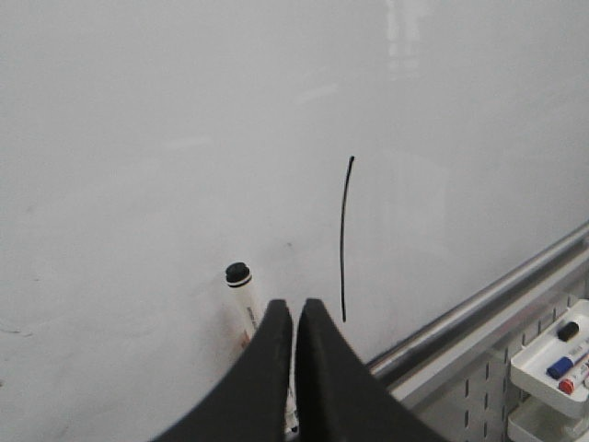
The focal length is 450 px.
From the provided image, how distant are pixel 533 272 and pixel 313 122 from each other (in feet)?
1.218

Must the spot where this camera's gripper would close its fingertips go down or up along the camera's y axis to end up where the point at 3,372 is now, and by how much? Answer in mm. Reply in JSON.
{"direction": "down", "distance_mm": 49}

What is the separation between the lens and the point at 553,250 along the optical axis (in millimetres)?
553

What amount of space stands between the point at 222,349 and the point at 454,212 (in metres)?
0.247

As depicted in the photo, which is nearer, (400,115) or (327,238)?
(327,238)

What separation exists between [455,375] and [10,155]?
0.457 metres

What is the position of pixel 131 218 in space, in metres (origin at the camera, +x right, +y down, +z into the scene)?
(-0.087, 0.009, 0.242)

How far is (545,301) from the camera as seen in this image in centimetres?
56.6

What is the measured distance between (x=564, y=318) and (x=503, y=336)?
0.525 ft

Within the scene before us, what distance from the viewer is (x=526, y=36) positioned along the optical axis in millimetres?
438

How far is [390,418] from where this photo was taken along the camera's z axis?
67 mm

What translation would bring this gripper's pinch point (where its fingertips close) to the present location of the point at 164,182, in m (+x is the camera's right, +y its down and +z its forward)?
(-0.071, -0.044, 0.133)

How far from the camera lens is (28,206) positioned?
214 millimetres

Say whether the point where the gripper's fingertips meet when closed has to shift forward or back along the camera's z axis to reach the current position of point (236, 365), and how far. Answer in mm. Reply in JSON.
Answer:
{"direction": "back", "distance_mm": 36}

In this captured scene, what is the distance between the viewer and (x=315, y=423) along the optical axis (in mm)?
73

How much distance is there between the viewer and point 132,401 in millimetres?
262

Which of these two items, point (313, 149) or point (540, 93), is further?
point (540, 93)

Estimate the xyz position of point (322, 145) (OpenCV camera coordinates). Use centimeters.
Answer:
(1.9, -3.9, 31.1)

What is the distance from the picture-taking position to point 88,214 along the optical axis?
0.230 metres

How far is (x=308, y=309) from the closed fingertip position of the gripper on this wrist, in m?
0.015

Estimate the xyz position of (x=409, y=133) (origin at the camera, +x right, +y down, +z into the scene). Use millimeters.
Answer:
(91, -55, 362)

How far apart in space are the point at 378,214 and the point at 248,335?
137 mm

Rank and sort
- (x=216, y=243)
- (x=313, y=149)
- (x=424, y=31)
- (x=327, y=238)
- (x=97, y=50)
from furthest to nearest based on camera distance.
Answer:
(x=424, y=31) > (x=327, y=238) > (x=313, y=149) > (x=216, y=243) > (x=97, y=50)

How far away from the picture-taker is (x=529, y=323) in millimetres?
574

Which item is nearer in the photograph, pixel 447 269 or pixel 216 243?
pixel 216 243

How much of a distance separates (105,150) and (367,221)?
0.199 meters

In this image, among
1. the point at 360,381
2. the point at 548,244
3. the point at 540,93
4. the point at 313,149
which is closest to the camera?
the point at 360,381
